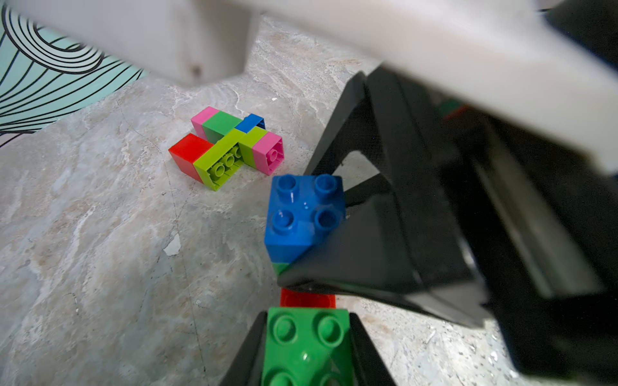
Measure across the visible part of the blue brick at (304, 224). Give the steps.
Real size ≈ 2.8 cm
Edge pixels: (304, 175), (305, 251)
Apparent size = √((305 - 304)² + (251 - 175)²) = 76 px
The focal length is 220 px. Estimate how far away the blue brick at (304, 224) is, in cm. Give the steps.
Distance from the camera = focal length · real size / apparent size = 220 · 2.8 / 76 = 8.1 cm
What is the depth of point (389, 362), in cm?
14.8
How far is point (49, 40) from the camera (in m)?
0.326
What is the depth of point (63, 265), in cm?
19.6
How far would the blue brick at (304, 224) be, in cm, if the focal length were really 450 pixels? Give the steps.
Distance from the camera = focal length · real size / apparent size = 450 · 2.8 / 76 = 16.6 cm
